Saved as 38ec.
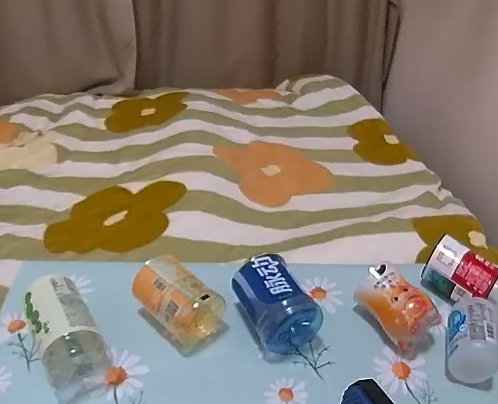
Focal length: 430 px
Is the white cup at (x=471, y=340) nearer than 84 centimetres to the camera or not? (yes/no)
Yes.
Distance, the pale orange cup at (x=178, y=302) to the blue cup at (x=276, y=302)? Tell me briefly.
Roughly 9.1 centimetres in a straight line.
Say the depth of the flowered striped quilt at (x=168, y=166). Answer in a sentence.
The flowered striped quilt at (x=168, y=166) sits about 98.2 centimetres away.
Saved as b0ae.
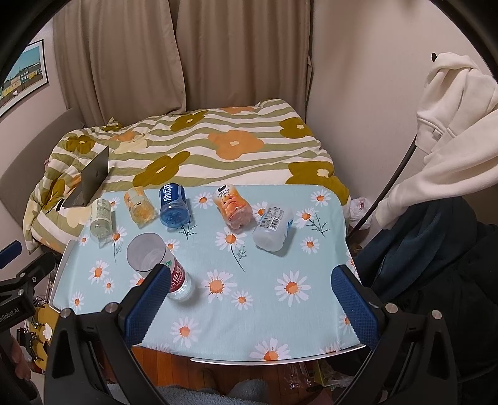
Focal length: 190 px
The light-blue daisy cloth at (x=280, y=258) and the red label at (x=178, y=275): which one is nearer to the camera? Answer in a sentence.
Pretty sure it's the red label.
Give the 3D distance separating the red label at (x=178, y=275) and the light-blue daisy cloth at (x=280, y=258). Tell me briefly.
Just about 19.1 centimetres.
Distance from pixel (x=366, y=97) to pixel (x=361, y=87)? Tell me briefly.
approx 7.1 centimetres
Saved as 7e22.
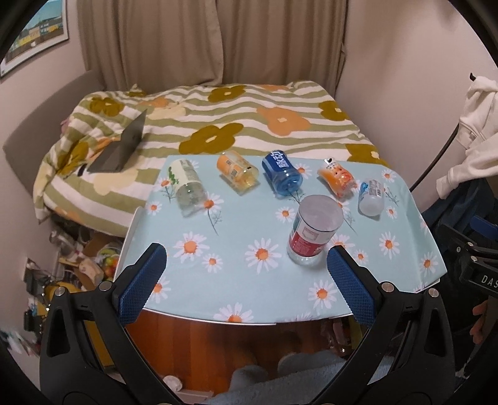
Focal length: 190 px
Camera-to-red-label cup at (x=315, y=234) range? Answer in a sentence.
The camera is 23.4 centimetres from the red-label cup at (x=315, y=234).
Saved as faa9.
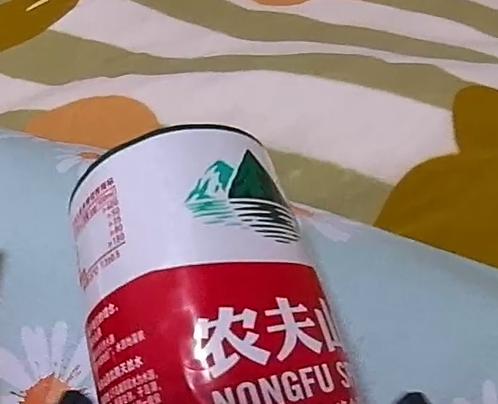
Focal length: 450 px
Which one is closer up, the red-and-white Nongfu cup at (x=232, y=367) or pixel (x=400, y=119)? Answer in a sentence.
The red-and-white Nongfu cup at (x=232, y=367) is nearer.
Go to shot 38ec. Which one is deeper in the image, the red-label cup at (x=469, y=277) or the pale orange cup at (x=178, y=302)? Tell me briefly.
the red-label cup
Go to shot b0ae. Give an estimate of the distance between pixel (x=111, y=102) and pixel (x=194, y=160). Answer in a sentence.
I'd say 130.6 centimetres.
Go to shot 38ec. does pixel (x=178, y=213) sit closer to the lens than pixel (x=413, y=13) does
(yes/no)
Yes.
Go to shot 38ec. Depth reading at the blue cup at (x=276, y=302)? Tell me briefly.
Depth: 38.7 centimetres.
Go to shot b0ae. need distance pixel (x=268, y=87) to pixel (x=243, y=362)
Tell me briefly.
Just about 170.3 centimetres.
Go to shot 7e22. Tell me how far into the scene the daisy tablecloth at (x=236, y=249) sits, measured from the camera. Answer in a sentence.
It's about 33.6 centimetres away.
